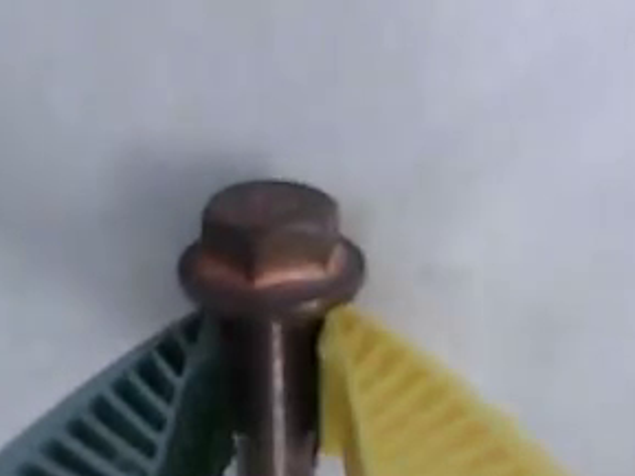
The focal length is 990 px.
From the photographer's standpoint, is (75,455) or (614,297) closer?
(75,455)

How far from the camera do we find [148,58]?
11.6cm

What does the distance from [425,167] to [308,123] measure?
0.051ft

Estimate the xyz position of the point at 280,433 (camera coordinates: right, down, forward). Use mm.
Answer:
(-5, 24, 125)

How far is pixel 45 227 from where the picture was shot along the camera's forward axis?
0.122 m

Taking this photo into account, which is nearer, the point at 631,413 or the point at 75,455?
the point at 75,455

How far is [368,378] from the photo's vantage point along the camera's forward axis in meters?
0.113

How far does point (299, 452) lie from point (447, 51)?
5.3cm

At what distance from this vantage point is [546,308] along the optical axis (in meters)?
0.129

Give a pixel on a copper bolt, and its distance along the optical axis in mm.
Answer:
[269, 248], 113 mm

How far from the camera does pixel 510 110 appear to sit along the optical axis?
121 millimetres

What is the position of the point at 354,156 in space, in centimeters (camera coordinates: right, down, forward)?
(0.5, -1.0, 12.2)

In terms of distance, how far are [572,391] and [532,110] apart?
3.9cm

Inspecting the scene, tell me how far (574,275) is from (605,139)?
0.018 meters

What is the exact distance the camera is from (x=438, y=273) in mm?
127

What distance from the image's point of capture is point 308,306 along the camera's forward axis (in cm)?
11.6

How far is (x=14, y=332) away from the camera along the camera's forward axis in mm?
126
